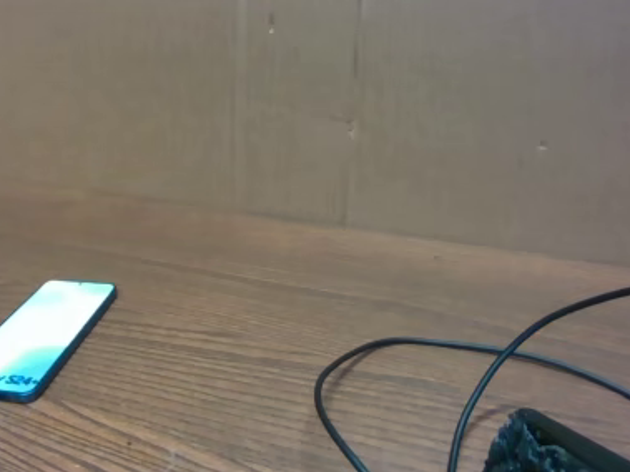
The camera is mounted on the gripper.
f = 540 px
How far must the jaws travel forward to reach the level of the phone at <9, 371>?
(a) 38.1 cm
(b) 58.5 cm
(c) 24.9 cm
(c) 24.9 cm
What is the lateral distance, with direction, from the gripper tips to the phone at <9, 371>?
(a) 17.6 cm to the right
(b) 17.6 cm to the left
(b) 17.6 cm to the left
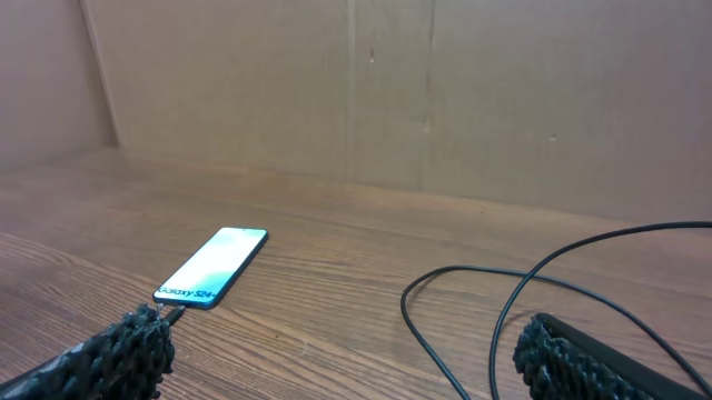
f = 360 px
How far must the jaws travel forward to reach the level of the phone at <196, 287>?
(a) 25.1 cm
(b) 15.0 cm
(a) 25.1 cm
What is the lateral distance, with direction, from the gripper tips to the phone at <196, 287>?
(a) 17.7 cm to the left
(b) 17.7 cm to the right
(a) 17.7 cm to the left
